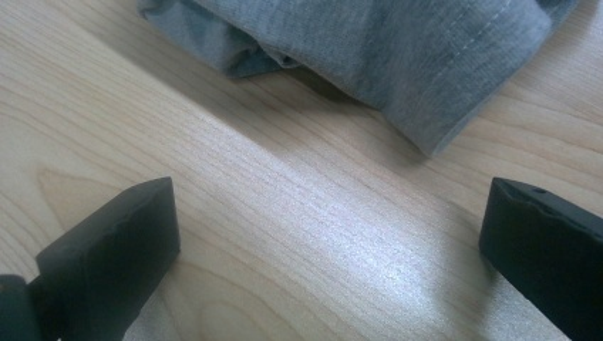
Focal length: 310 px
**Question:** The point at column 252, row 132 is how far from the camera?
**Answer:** 11.5 centimeters or so.

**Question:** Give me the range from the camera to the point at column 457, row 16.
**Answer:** That's 7.6 centimeters.

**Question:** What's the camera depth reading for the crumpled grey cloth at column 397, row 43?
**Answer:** 9.4 centimeters from the camera.

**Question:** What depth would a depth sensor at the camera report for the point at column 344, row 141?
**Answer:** The point at column 344, row 141 sits about 11.3 centimeters away.

